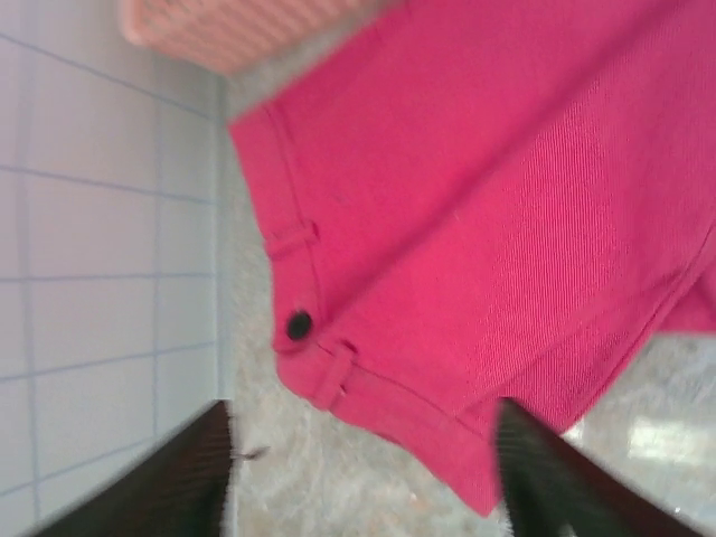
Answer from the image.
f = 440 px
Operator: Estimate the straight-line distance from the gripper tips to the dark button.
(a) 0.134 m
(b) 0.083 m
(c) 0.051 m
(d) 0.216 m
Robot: d
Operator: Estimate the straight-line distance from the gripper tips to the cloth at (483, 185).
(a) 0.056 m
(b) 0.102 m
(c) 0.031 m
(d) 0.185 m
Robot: d
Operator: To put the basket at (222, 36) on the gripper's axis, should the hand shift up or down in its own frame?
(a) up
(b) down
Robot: a
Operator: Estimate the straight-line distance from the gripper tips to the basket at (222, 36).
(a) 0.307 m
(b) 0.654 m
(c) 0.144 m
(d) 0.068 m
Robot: a
